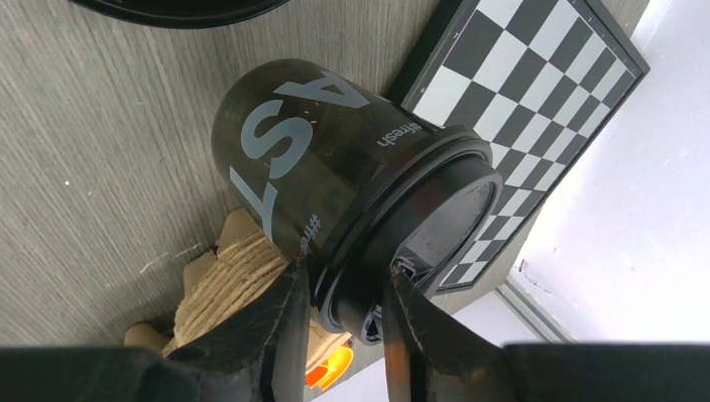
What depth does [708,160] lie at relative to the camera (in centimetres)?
42.3

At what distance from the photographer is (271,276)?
21.5cm

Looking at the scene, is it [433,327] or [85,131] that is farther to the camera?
[85,131]

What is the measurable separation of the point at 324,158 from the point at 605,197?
0.504m

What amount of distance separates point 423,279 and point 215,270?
0.117 m

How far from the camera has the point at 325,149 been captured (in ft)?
0.457

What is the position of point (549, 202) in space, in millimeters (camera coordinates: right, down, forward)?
(268, 2, 602)

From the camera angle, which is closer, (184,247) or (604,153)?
(184,247)

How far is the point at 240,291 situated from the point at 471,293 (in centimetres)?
51.2

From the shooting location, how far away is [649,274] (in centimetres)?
51.5

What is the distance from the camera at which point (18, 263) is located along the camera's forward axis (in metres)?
0.213

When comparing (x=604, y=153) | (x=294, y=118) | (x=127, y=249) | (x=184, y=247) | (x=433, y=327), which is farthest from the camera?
(x=604, y=153)

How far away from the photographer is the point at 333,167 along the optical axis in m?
0.135

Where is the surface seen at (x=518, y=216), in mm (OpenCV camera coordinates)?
(188, 18, 499)

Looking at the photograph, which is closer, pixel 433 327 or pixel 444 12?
pixel 433 327

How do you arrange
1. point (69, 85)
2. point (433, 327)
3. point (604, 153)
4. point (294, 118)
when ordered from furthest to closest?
point (604, 153) > point (69, 85) > point (294, 118) > point (433, 327)

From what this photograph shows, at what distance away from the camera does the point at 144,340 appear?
0.919 feet

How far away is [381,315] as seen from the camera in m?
0.126

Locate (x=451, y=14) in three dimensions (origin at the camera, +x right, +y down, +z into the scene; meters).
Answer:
(0.053, -0.103, 0.244)

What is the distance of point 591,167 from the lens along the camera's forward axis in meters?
0.532

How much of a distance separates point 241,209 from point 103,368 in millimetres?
241

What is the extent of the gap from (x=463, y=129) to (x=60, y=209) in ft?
0.625

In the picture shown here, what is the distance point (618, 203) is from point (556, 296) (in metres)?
0.202
